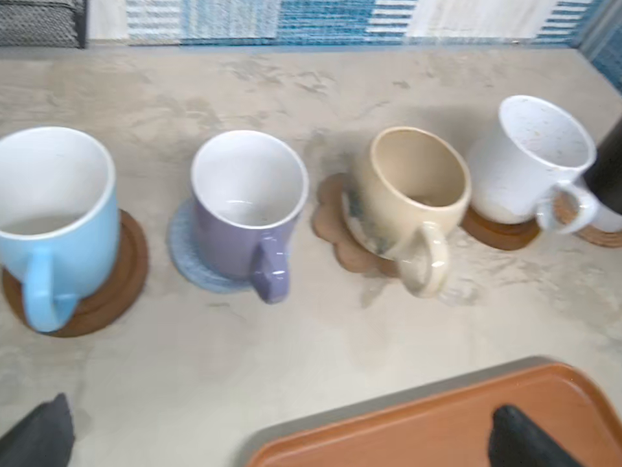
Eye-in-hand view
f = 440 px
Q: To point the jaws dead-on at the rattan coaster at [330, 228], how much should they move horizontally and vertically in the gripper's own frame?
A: Aligning the claw with the rattan coaster at [330, 228] in the gripper's own frame takes 0.055 m right and 0.137 m down.
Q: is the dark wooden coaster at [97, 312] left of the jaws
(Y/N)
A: Y
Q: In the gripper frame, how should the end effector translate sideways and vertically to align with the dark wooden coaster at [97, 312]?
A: Aligning the claw with the dark wooden coaster at [97, 312] in the gripper's own frame takes 0.131 m left and 0.140 m down.
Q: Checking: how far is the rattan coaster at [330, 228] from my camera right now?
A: Measured from the camera, the rattan coaster at [330, 228] is 0.418 m away.
